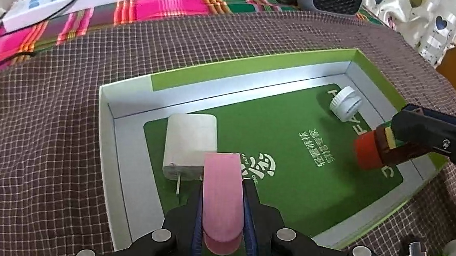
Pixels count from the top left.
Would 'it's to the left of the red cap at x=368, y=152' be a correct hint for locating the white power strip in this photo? yes
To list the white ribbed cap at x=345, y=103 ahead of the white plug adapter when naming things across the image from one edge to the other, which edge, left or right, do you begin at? right
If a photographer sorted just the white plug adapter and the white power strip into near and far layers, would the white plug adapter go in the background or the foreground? the foreground
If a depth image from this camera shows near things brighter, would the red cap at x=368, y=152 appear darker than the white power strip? no
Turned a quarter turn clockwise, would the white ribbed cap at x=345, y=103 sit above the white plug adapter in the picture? no
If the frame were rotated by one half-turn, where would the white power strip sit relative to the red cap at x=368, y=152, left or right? right
